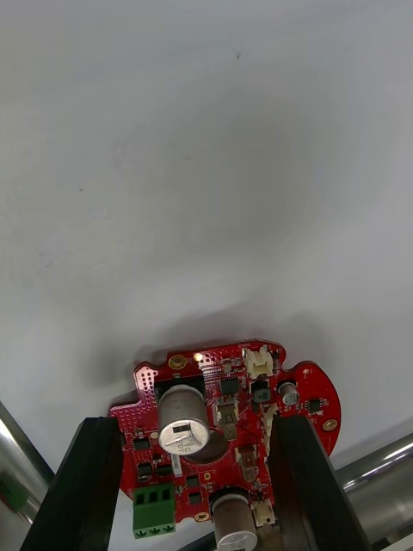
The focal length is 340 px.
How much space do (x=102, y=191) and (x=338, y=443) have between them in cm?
15.8

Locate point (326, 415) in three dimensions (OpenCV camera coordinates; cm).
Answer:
(4.9, 5.7, 12.9)

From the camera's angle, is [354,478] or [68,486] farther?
[354,478]

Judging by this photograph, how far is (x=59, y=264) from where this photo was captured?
9.5 cm

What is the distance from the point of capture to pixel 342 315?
0.132 metres

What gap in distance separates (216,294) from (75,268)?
0.045m

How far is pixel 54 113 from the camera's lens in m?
0.082

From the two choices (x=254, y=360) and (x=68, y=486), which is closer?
(x=68, y=486)

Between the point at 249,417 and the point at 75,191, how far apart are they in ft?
0.315

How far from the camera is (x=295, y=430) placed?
93 mm

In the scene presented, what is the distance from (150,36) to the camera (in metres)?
0.081

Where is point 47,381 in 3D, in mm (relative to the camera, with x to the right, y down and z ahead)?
(-48, 37, 107)

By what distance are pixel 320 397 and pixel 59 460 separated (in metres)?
0.098

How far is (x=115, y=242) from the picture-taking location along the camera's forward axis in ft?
0.319

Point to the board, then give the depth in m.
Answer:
(231, 405), 0.119 m

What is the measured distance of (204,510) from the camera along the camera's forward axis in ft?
0.463

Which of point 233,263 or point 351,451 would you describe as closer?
point 233,263

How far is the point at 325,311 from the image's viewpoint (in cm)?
12.9
